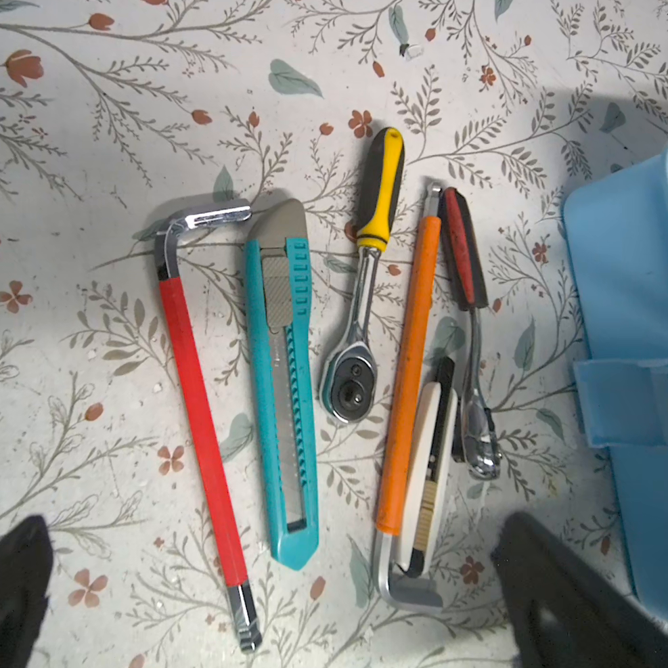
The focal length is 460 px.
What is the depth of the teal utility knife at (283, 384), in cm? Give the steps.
Real size ≈ 2.8 cm
Edges: (253, 385), (311, 384)
Apparent size = sqrt((311 - 253)^2 + (385 - 384)^2) = 58 px
Depth = focal length * real size / apparent size = 460 * 2.8 / 58 = 22.2 cm
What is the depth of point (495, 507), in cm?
25.7
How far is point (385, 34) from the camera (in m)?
0.278
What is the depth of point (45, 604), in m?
0.095
